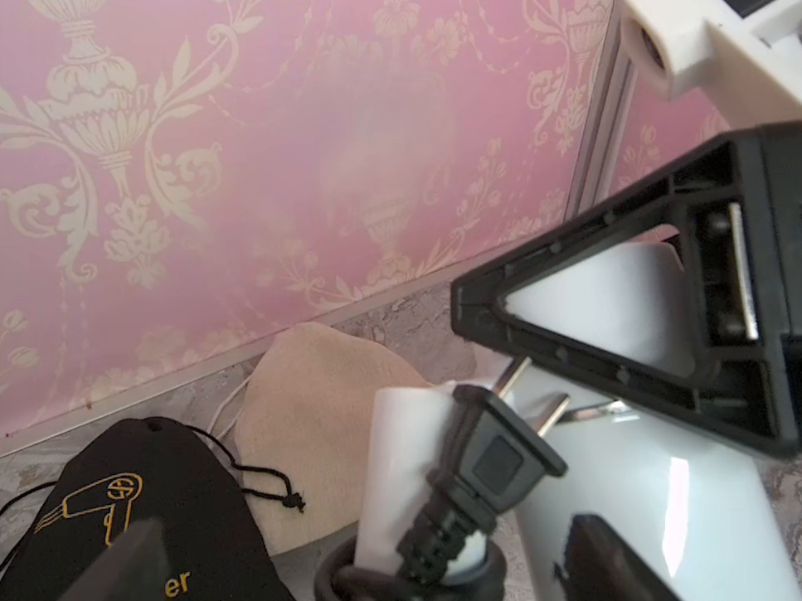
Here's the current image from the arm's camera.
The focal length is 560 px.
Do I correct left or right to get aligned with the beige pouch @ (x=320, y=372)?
left

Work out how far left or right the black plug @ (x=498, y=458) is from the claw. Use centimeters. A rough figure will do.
right: 3 cm

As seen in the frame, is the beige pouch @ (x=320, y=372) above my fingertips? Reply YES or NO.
YES

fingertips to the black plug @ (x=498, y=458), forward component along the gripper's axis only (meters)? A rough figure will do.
0.03 m

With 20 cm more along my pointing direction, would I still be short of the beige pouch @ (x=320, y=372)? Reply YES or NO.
YES

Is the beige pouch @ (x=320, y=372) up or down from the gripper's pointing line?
down

